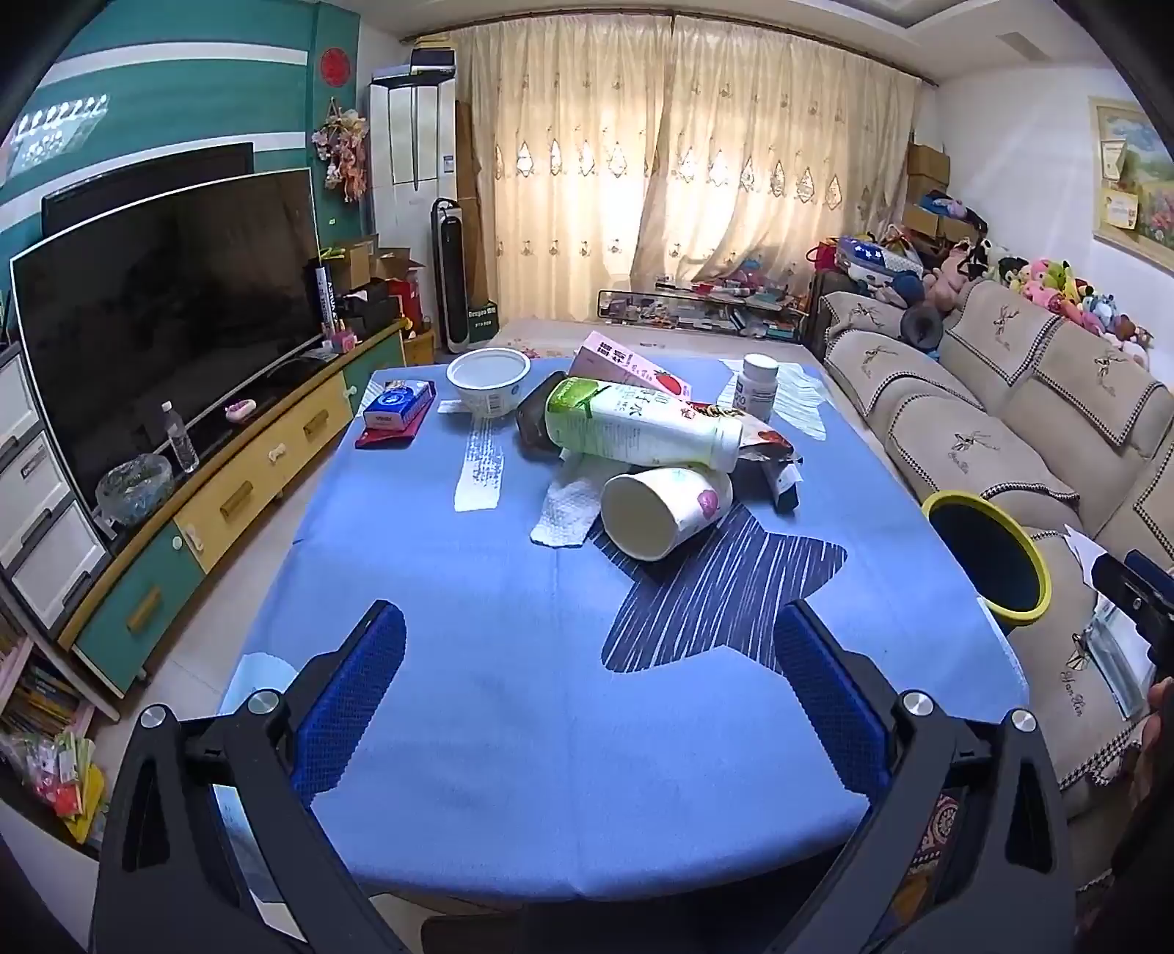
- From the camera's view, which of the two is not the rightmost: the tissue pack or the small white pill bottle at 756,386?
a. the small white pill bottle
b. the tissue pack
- b
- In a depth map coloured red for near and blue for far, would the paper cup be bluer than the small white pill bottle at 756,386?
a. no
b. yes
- a
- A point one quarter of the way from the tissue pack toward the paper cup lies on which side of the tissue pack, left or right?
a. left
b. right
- b
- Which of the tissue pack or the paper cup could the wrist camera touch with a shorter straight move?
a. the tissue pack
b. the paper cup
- b
